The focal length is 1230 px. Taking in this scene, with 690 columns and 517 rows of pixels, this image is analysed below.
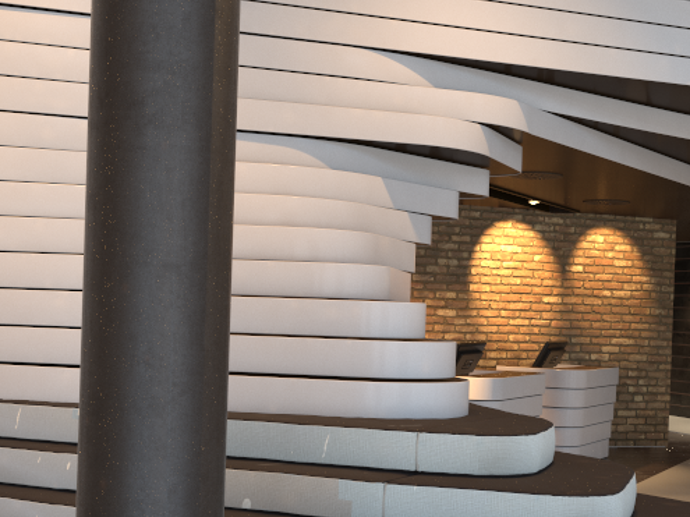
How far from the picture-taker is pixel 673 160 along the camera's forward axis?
9.86 m

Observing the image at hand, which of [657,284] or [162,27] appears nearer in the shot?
[162,27]

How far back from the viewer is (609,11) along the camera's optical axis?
24.9 feet

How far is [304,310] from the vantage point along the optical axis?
5.73 m

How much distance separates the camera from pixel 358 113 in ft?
22.7

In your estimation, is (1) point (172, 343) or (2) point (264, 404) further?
(2) point (264, 404)

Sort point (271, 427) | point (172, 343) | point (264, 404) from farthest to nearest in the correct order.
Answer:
point (264, 404) > point (271, 427) > point (172, 343)

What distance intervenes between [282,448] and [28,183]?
6.84 ft

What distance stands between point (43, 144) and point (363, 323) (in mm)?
1984

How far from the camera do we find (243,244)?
6.15 m

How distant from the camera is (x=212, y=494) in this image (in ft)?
10.1

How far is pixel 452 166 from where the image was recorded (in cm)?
772

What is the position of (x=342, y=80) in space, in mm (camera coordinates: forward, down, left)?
(6984, -999, 13)

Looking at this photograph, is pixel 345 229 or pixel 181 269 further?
pixel 345 229

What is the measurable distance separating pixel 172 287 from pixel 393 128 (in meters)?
4.11

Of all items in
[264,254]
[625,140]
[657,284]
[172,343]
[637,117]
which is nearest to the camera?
[172,343]

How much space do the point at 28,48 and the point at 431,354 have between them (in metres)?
2.63

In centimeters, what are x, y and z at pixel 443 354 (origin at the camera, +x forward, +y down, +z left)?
(571, 45, -46)

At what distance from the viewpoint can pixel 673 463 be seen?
470 inches

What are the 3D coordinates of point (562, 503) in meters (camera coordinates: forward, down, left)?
(4.49, 0.91, -0.81)

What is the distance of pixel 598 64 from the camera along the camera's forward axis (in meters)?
7.56

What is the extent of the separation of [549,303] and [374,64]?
257 inches

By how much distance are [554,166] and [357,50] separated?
2.76m
